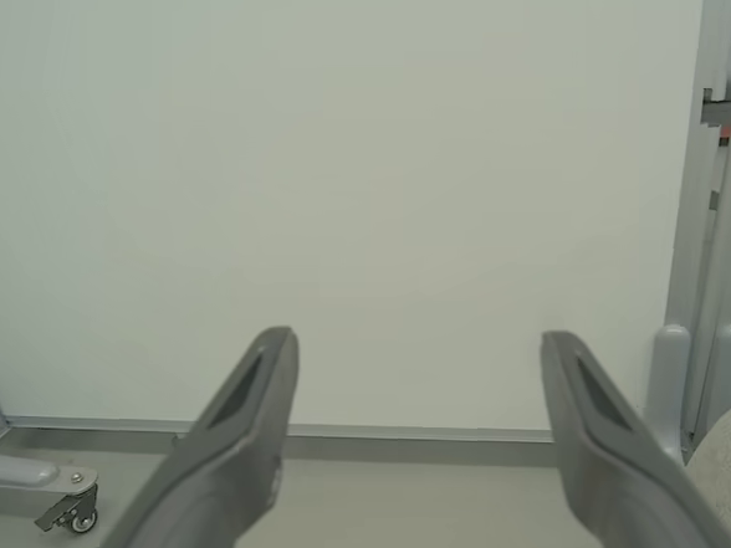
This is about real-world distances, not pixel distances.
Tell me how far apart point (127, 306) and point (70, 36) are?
31.7 centimetres

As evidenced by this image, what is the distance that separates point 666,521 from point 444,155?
58.3 centimetres

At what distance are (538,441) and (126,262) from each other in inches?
22.06

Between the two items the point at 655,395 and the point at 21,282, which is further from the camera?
the point at 21,282

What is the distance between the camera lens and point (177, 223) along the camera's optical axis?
28.30 inches

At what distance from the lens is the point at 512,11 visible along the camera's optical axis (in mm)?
564

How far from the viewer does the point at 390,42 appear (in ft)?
1.96

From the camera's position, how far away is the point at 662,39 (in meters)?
0.55

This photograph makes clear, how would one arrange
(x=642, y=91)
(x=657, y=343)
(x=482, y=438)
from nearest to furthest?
(x=642, y=91) → (x=657, y=343) → (x=482, y=438)

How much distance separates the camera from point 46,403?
876 millimetres

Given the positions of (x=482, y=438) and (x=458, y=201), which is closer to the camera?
(x=458, y=201)

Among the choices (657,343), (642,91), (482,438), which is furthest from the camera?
(482,438)

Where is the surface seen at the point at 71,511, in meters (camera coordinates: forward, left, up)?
(0.755, 0.364, -0.296)

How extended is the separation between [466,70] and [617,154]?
17.2 cm

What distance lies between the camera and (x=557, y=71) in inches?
22.71

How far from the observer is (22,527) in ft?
2.60

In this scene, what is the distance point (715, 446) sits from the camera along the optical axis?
406mm

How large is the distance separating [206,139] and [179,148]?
0.03m

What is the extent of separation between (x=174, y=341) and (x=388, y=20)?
0.47 metres

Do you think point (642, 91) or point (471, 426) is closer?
point (642, 91)

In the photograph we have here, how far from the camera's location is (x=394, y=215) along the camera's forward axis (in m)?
0.67

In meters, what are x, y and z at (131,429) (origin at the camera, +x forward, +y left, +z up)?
(0.869, 0.330, -0.222)

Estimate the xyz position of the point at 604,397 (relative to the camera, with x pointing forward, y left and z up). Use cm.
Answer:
(8.9, -3.7, -1.9)
